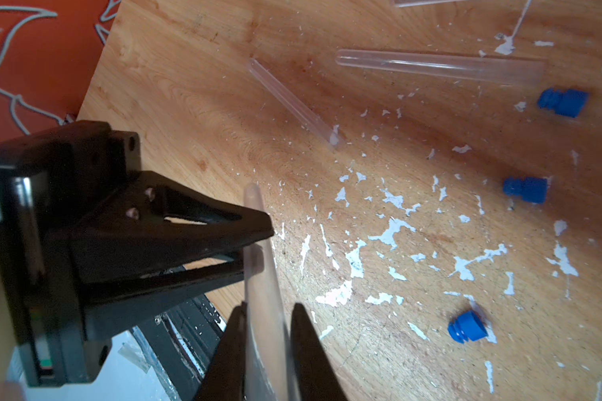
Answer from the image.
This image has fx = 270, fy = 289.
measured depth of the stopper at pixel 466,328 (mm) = 188
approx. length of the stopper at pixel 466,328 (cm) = 2.3
